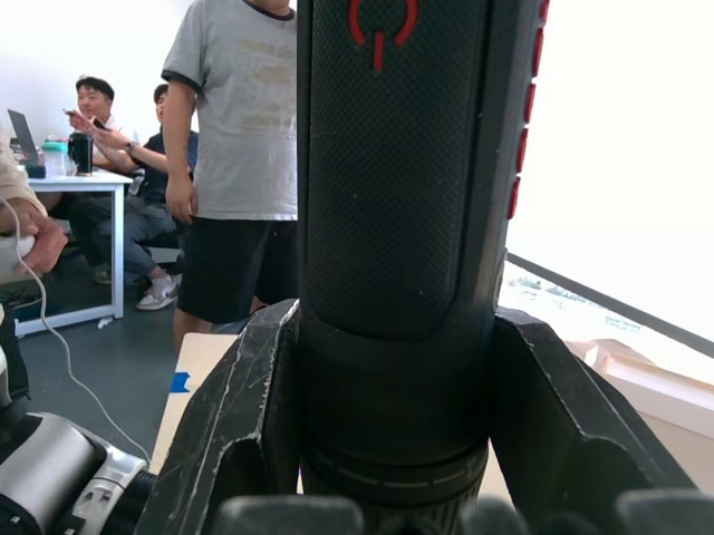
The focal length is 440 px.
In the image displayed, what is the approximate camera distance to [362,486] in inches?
3.07

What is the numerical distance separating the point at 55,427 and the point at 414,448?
0.270 m

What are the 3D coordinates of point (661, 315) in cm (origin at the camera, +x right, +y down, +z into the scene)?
(59.8, 9.8, 85.9)

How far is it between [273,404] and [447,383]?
2.8 centimetres

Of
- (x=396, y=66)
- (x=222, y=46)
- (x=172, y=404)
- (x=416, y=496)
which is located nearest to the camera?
(x=396, y=66)

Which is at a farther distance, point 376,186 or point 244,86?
point 244,86

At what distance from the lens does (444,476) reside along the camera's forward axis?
7.8cm

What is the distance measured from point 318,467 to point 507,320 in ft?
0.146

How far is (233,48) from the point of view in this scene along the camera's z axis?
44.09 inches

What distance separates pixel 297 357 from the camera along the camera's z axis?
0.080 metres

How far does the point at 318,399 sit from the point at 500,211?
1.72 inches

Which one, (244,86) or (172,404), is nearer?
(172,404)

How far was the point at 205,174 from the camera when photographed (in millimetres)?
1211

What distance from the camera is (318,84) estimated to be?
0.061m

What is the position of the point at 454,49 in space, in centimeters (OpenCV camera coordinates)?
(1.2, -2.8, 5.6)

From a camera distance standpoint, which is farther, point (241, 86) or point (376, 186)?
point (241, 86)

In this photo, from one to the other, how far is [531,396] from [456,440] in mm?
17

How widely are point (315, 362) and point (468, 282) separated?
2.9 cm

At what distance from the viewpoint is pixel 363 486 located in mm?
78

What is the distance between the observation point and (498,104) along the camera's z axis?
0.059 metres

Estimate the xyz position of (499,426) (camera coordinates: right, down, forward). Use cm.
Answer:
(2.6, 2.9, 7.9)

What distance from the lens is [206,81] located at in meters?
1.153

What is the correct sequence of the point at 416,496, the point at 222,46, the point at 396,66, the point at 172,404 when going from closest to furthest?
the point at 396,66, the point at 416,496, the point at 172,404, the point at 222,46
